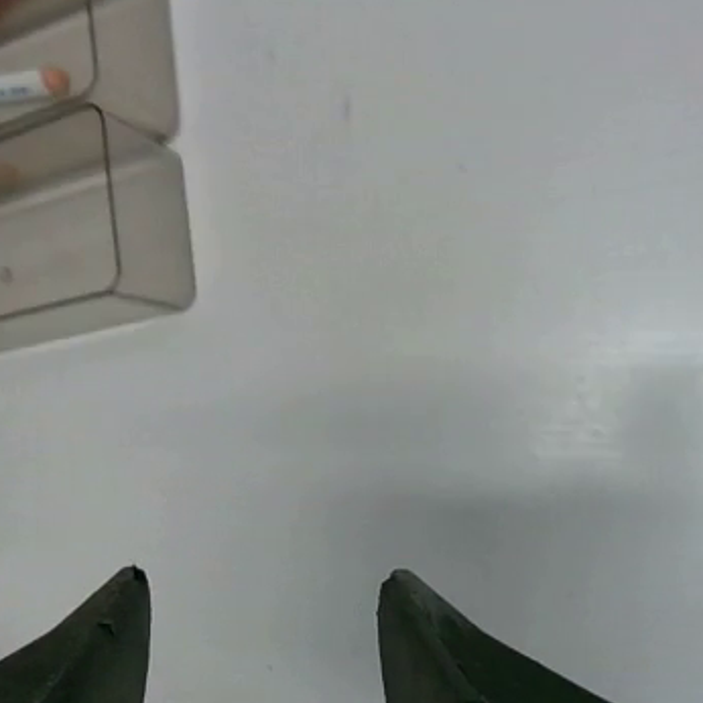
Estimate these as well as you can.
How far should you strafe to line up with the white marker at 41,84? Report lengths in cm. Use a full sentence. The side-to-side move that centers the gripper on the white marker at 41,84 is 11.1 centimeters left.
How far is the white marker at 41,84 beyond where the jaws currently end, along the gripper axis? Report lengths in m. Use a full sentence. The along-axis distance from the fingertips to the white marker at 41,84 works out to 0.321 meters.
